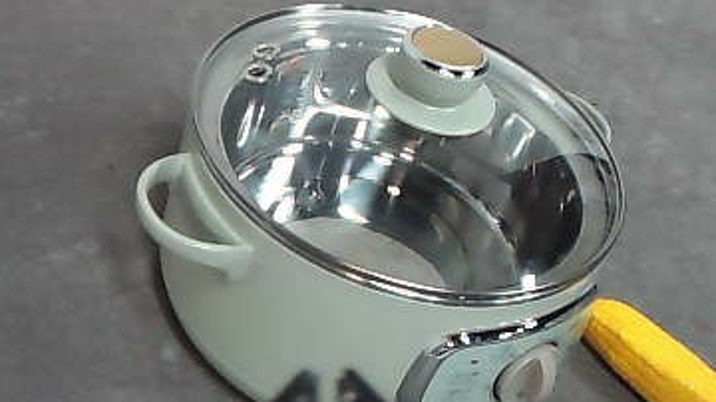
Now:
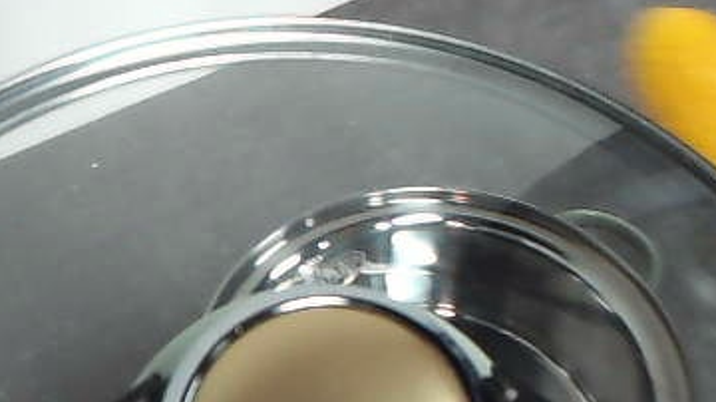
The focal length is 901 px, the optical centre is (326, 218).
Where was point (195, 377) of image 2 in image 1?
moved
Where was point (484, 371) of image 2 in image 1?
moved
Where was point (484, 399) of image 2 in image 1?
on the gripper
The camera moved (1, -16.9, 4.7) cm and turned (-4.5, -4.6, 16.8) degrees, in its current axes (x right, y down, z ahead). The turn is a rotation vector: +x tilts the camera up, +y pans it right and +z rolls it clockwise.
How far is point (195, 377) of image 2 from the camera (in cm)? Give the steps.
Same point in image 1: it moved, so can't triangulate
Depth by eye ≈ 11.2 cm
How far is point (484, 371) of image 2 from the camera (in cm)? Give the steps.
Same point in image 1: it moved, so can't triangulate
Depth by eye ≈ 12.2 cm
